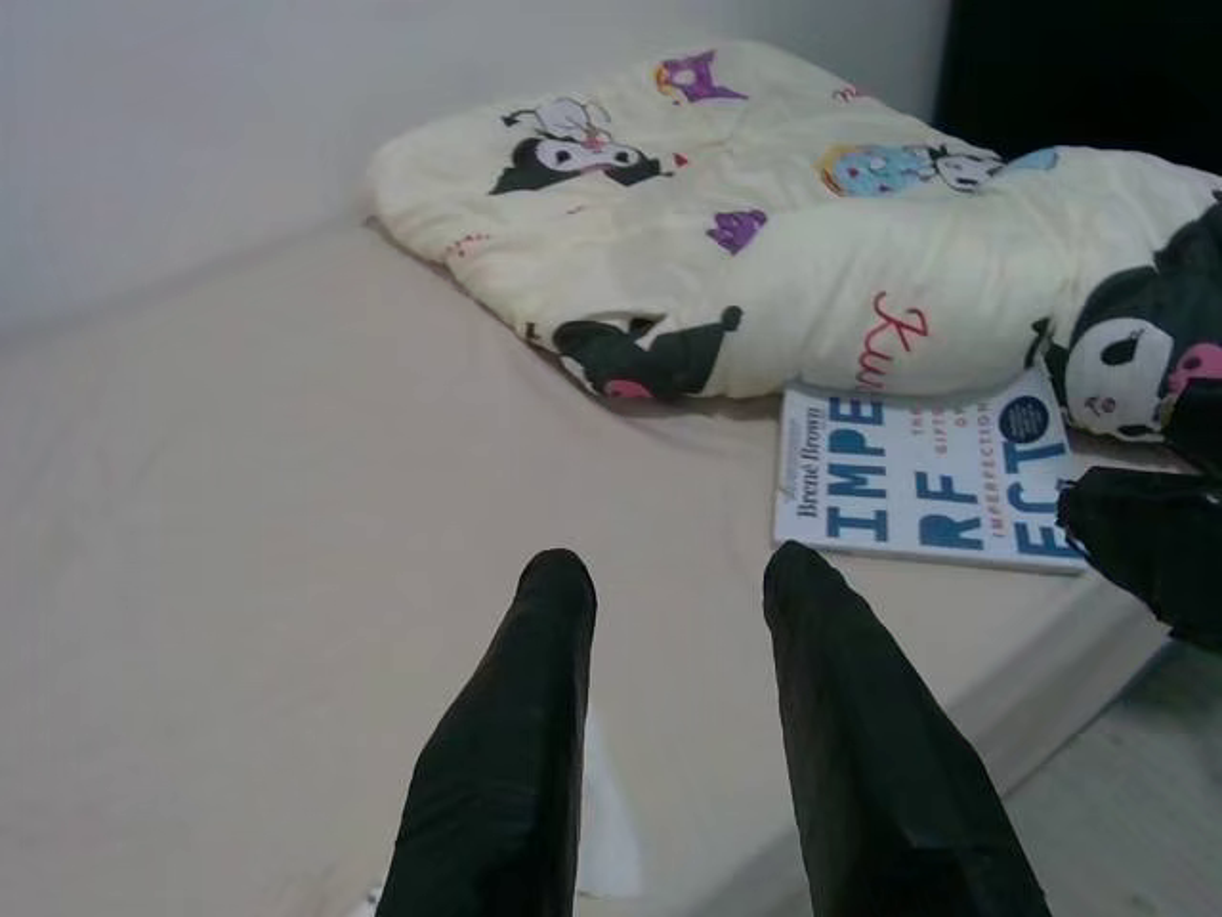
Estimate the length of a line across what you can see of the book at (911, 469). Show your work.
Physical size ≈ 20.0 cm
Edges: (779, 469), (1075, 469)
Apparent size = 1075 − 779 = 296 px
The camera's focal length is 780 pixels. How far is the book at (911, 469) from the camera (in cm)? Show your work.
Depth = focal length × physical size / apparent size = 780 × 20.0 / 296 = 52.7 cm
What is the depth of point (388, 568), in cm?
56.2
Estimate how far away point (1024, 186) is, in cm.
63.1
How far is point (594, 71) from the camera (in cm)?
101.7
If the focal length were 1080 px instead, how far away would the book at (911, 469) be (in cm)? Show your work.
Depth = focal length × physical size / apparent size = 1080 × 20.0 / 296 = 73.0 cm
